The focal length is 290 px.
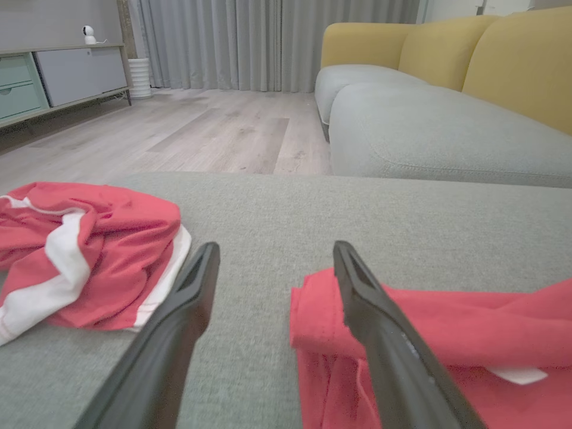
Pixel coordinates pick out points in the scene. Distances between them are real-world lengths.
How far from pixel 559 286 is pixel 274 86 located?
362.1cm

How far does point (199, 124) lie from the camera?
2.06 m

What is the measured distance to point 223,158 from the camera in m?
1.48

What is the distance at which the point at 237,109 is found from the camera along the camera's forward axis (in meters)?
2.52

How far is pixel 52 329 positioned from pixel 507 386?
25.7 centimetres

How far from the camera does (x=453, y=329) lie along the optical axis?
0.14m

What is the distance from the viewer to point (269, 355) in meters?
0.16

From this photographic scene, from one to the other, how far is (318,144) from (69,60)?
67.43 inches

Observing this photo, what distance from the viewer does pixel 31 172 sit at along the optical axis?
1281mm

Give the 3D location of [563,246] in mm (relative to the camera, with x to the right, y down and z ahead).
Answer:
(236, 27, 246)

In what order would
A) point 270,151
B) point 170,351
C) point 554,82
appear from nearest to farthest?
point 170,351 → point 554,82 → point 270,151

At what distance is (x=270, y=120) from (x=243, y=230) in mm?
2070

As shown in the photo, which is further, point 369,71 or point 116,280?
point 369,71

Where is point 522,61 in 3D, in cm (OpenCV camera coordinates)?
(82.5, -53.5, 102.8)

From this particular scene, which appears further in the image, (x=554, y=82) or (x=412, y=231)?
(x=554, y=82)

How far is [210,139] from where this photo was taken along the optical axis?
69.32 inches

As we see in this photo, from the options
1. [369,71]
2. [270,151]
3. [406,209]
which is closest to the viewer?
[406,209]

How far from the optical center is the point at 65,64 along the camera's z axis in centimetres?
181.2

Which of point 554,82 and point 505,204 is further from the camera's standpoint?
point 554,82

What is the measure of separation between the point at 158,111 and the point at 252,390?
8.748 ft

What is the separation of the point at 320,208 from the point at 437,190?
0.16m

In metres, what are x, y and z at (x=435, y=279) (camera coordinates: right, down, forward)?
(0.107, 0.046, 0.210)

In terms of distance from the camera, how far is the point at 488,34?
4.117ft
